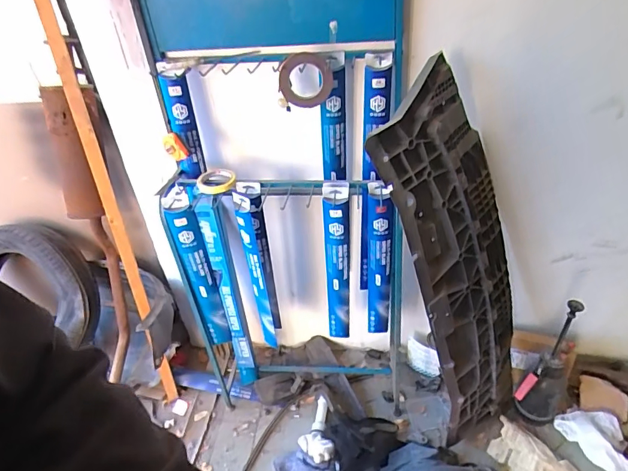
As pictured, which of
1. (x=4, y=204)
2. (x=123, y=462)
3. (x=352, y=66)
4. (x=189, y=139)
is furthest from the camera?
(x=4, y=204)

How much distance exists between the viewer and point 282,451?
1424 mm

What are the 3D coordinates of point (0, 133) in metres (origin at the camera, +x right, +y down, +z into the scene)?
(-0.999, -0.326, 1.423)

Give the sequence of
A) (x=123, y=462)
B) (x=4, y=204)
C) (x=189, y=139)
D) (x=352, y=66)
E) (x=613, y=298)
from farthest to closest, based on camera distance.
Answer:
(x=4, y=204), (x=613, y=298), (x=189, y=139), (x=352, y=66), (x=123, y=462)

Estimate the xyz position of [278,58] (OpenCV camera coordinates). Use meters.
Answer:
(-0.080, -0.404, 1.017)

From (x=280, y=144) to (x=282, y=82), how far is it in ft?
0.641

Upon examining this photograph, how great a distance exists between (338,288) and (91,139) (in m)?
0.778

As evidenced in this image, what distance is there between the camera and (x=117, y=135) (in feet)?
4.080

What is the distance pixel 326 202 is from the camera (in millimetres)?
1088

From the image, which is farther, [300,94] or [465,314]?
[465,314]

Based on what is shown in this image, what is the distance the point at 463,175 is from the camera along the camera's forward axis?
3.467ft

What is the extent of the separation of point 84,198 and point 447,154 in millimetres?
1042

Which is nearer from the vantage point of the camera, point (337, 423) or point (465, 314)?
point (465, 314)

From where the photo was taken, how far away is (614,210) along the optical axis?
4.188 ft

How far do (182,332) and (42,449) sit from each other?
62.27 inches

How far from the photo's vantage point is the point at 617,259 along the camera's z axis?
1.333 metres

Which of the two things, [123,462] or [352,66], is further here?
[352,66]

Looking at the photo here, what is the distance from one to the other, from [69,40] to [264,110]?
1.857 feet

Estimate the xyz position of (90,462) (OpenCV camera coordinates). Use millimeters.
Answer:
(-140, 143, 280)

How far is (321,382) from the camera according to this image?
157.7 centimetres

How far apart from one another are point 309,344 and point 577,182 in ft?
3.455

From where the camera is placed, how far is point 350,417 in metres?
1.463

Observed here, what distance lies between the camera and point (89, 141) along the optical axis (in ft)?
3.936
